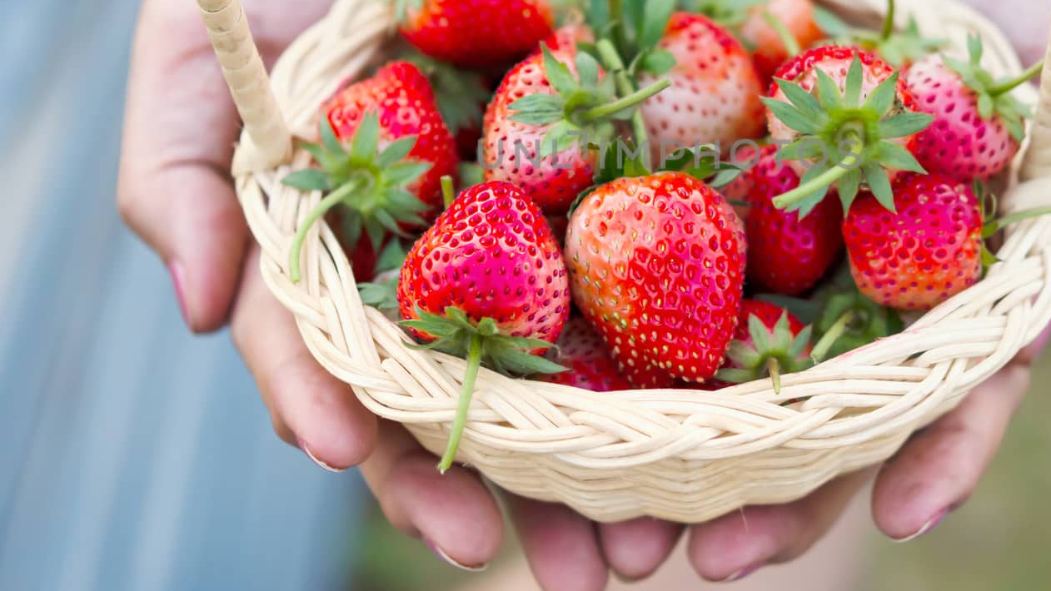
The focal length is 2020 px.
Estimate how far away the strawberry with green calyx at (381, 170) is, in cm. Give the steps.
Edge pixels: (420, 70), (293, 281)
Real span ≈ 4.8 cm
Span in the image = sqrt((420 - 293)^2 + (281 - 70)^2) = 246 px
Distance from the camera = focal length * real span / span in the image = 2020 * 4.8 / 246 = 39.4 cm
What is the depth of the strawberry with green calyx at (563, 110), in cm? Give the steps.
Edge pixels: (587, 52), (488, 180)
Real span ≈ 3.1 cm
Span in the image = sqrt((587 - 488)^2 + (180 - 52)^2) = 162 px
Distance from the camera = focal length * real span / span in the image = 2020 * 3.1 / 162 = 38.7 cm
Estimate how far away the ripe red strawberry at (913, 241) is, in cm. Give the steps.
Edge pixels: (844, 241), (983, 241)
Real span ≈ 2.6 cm
Span in the image = 983 - 844 = 139 px
Distance from the camera = focal length * real span / span in the image = 2020 * 2.6 / 139 = 37.8 cm
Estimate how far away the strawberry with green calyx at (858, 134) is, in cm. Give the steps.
Edge pixels: (774, 117), (933, 117)
Real span ≈ 2.9 cm
Span in the image = 933 - 774 = 159 px
Distance from the camera = focal length * real span / span in the image = 2020 * 2.9 / 159 = 36.8 cm
